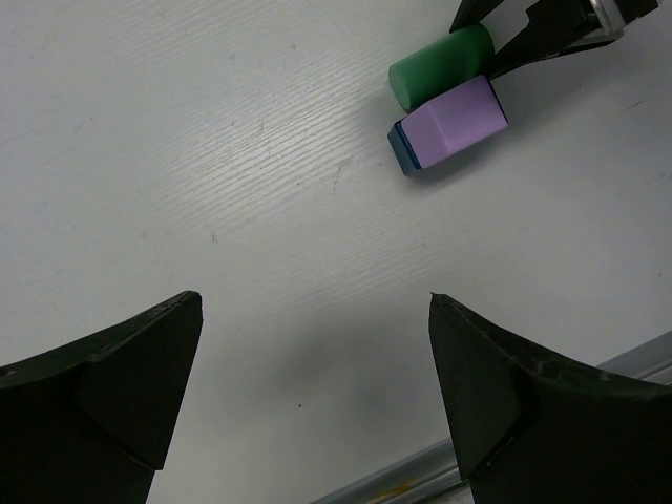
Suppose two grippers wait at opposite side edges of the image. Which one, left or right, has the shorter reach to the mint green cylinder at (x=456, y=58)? right
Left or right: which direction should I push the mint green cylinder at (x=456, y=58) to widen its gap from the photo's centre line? right
